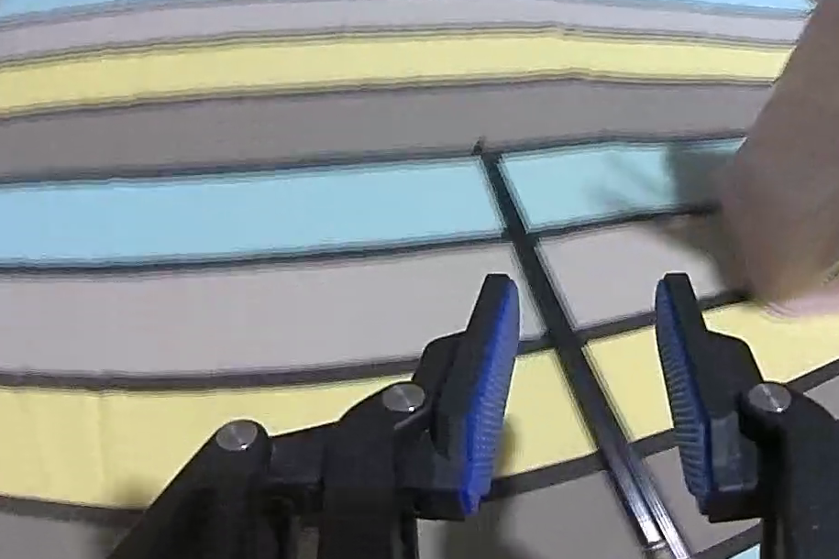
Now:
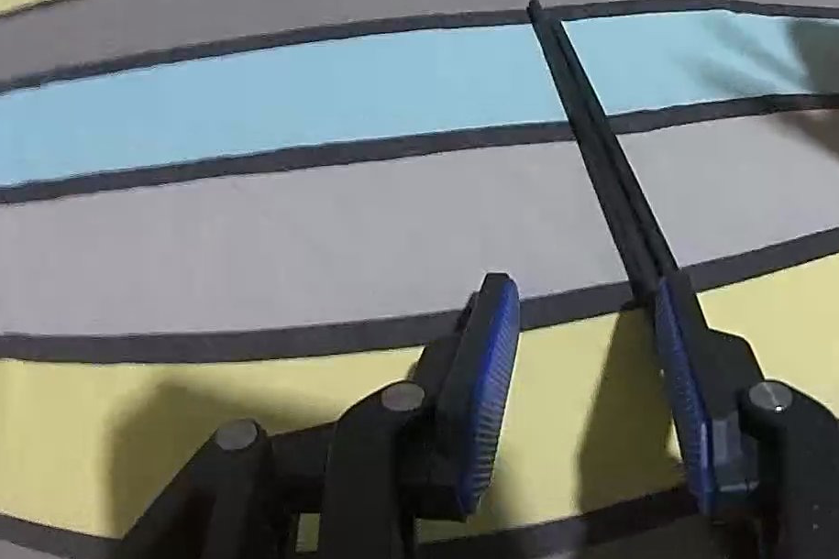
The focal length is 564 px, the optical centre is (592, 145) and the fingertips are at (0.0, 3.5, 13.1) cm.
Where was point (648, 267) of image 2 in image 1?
[560, 324]
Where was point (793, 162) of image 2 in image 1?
[659, 255]
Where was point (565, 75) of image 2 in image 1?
[503, 195]
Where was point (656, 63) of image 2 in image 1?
[566, 190]
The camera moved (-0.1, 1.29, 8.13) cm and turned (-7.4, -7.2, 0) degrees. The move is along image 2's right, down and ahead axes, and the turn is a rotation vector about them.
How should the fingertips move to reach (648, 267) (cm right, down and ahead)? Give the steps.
In image 1: (560, 324)
Lens distortion: too large to triangulate
Depth ≈ 13.7 cm
Right of the camera = (x - centre x) × depth / focal length = (648 - 592) × 13.7 / 564 = 1.4 cm
Down from the camera = (y - centre y) × depth / focal length = (267 - 145) × 13.7 / 564 = 3.0 cm
Offset = (right, down, depth) - fingertips = (1.4, 3.0, 13.7) - (0.0, 3.5, 13.1) = (1.4, -0.5, 0.6) cm
Would closing now pinch that exact spot? maybe
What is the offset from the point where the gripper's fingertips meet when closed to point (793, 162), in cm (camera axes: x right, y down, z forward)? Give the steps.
In image 1: (659, 255)
Lens distortion: too large to triangulate
Depth ≈ 16.7 cm
Right of the camera ≈ 6.2 cm
Down from the camera ≈ 0.5 cm
Offset = (right, down, depth) - fingertips = (6.2, 0.5, 16.7) - (0.0, 3.5, 13.1) = (6.2, -3.0, 3.6) cm
Would closing now pinch that exact spot? no
